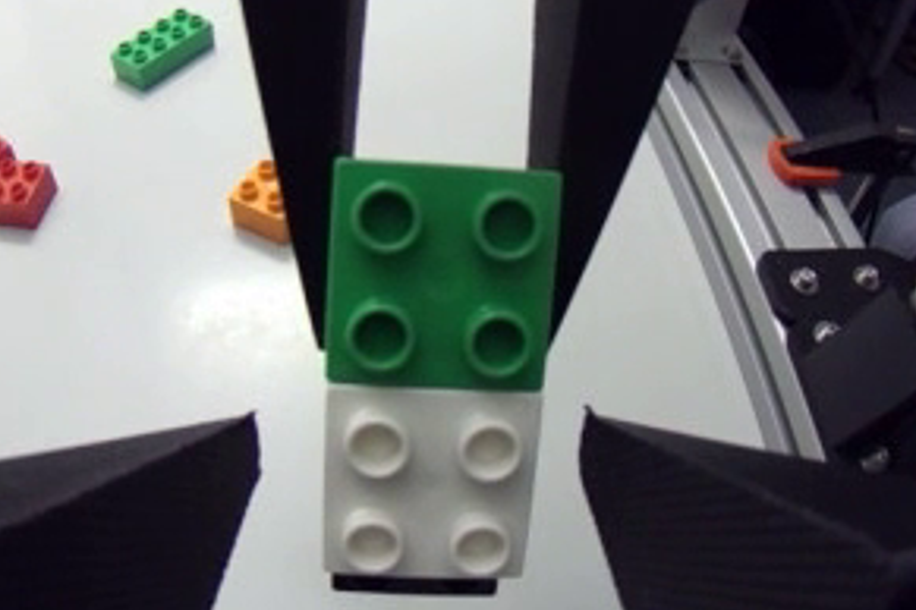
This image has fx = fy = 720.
The physical width of the white square plastic duplo brick at <429, 473> comes out to 1 in.
In the real scene, the dark green two-by-two plastic brick at <165, 48> and the small orange brick at <253, 199> are separated by 6 in, point to point.
The small orange brick at <253, 199> is at a depth of 13 in.
